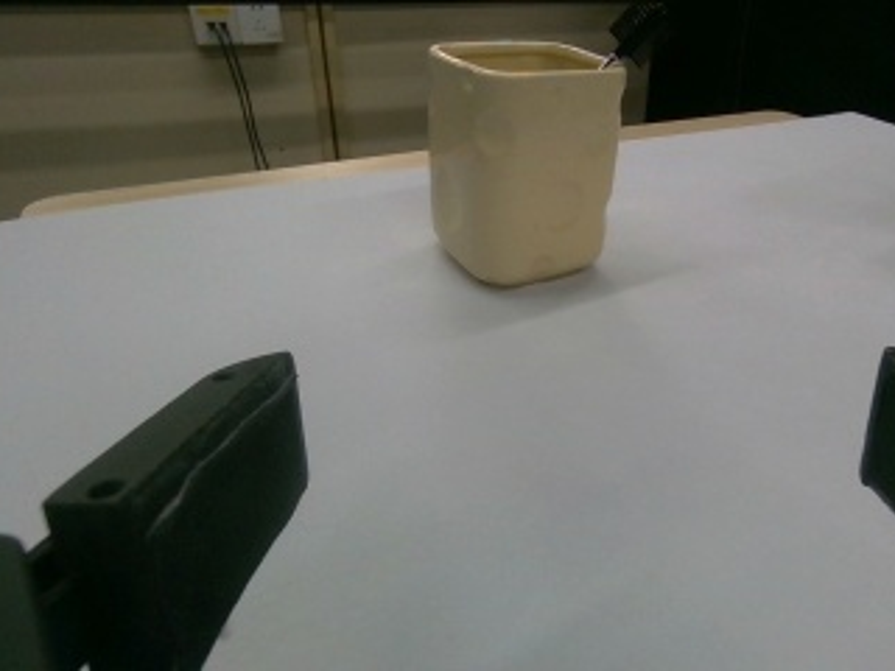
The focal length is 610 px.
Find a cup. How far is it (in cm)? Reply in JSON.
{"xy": [530, 155], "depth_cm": 28.0}
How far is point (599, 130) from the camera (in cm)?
29.3
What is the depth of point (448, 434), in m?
0.23
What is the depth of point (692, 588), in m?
0.18
